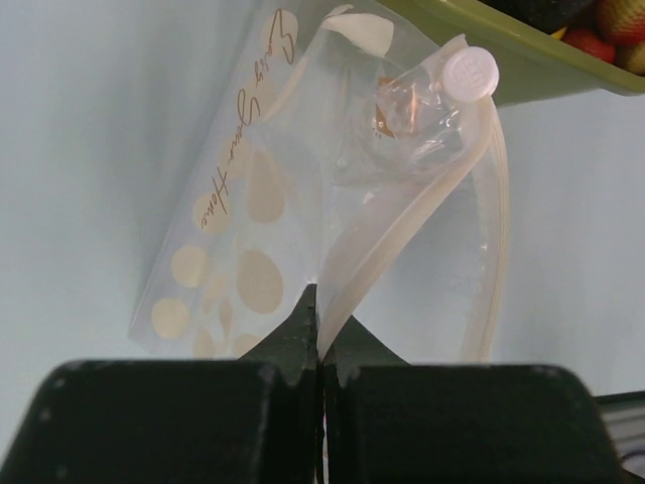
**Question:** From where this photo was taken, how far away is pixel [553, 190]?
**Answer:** around 451 millimetres

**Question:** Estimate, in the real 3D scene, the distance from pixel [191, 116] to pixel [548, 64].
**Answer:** around 237 millimetres

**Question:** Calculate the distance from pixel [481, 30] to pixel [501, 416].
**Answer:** around 210 millimetres

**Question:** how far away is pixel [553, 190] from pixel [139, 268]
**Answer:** around 438 millimetres

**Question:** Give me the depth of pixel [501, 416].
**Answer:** around 31 millimetres

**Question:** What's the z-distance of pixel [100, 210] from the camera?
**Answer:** around 277 millimetres

